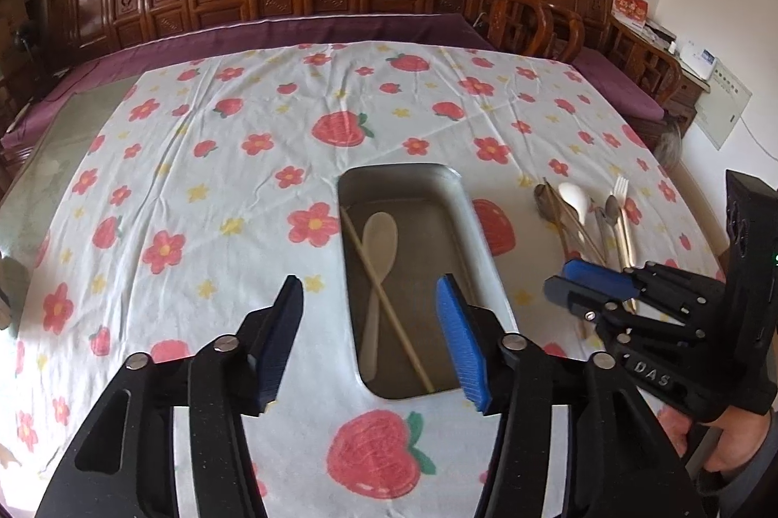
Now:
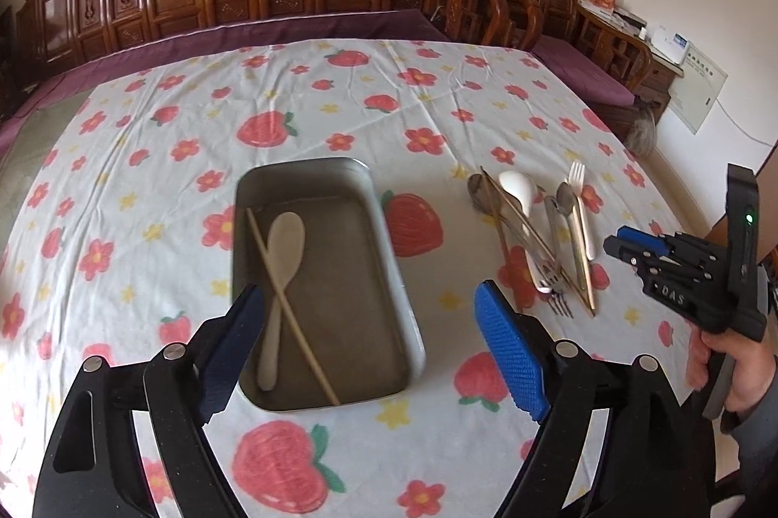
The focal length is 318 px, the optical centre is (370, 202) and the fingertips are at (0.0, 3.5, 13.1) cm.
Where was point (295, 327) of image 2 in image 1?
[394, 320]
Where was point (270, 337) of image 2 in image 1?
[370, 330]
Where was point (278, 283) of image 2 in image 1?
[377, 280]
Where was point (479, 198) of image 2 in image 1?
[544, 206]
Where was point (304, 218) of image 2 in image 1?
[395, 218]
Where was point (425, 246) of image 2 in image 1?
[501, 249]
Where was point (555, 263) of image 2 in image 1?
[606, 268]
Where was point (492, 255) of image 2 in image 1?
[556, 258]
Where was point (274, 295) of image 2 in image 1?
[372, 291]
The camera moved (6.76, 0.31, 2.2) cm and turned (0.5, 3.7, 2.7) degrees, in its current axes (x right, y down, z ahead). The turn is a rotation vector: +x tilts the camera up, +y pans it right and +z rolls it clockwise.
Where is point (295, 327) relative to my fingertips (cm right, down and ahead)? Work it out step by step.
Same point in image 1: (394, 320)
Lens distortion: too large to triangulate
Estimated depth ≈ 23.2 cm
Right of the camera ≈ -6.0 cm
Down from the camera ≈ 9.8 cm
Offset = (right, down, depth) − fingertips = (-6.0, 9.8, 23.2) − (0.0, 3.5, 13.1) = (-6.0, 6.3, 10.1) cm
Between the fingers? no
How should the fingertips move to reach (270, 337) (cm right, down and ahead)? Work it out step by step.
Same point in image 1: (370, 330)
Lens distortion: too large to triangulate
Estimated depth ≈ 22.4 cm
Right of the camera ≈ -7.8 cm
Down from the camera ≈ 10.5 cm
Offset = (right, down, depth) − fingertips = (-7.8, 10.5, 22.4) − (0.0, 3.5, 13.1) = (-7.8, 7.0, 9.3) cm
Between the fingers? no
